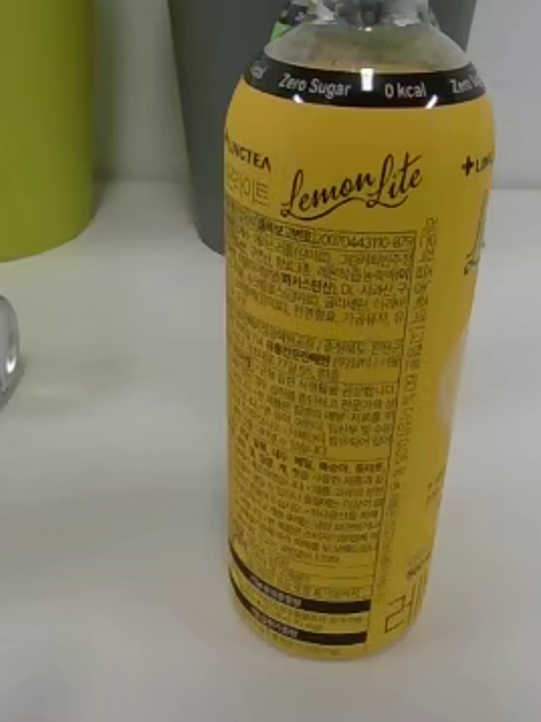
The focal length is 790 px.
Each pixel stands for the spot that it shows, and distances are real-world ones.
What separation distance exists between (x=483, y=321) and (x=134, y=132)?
0.323 meters

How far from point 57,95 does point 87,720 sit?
37.0cm

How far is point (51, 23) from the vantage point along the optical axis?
0.447m

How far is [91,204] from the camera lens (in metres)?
0.557

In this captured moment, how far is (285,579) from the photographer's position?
22.7 cm

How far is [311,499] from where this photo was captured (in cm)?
20.6

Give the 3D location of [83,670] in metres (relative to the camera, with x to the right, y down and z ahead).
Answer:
(-0.057, 0.094, 0.240)

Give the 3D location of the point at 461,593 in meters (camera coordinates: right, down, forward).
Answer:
(0.064, 0.079, 0.269)

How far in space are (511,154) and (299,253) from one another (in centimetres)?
50.8

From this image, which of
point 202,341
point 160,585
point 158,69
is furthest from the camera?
point 158,69

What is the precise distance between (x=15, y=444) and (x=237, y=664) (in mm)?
147

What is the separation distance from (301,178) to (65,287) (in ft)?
1.076

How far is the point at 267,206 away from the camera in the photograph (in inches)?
6.76

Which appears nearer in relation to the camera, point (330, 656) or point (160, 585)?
point (330, 656)

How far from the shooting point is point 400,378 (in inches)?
7.35

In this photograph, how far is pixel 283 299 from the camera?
180 mm

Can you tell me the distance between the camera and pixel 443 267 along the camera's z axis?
175mm

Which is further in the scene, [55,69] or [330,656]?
[55,69]

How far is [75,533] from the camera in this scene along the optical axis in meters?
0.290

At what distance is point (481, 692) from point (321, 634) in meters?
0.050

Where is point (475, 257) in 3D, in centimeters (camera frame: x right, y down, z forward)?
(4.8, -2.4, 18.5)

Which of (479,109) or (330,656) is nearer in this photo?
(479,109)

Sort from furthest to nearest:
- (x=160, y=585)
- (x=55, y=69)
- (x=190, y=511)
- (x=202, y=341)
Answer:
(x=55, y=69)
(x=202, y=341)
(x=190, y=511)
(x=160, y=585)
